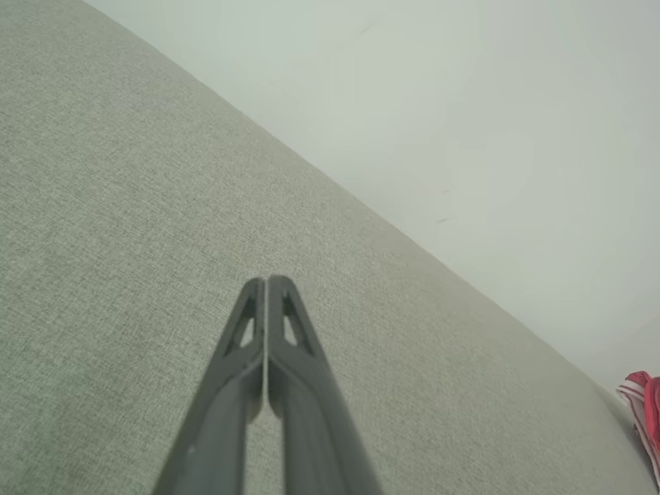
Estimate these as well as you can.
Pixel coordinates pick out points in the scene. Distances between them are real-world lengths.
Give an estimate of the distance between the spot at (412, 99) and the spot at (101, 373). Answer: 55 centimetres
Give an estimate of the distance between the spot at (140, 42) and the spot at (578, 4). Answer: 50 centimetres
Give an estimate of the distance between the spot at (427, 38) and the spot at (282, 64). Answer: 18 centimetres
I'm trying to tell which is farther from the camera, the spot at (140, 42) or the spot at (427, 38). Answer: the spot at (427, 38)
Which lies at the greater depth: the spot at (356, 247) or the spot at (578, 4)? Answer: the spot at (578, 4)
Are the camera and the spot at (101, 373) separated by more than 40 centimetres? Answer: nope
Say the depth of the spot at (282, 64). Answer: 59 centimetres
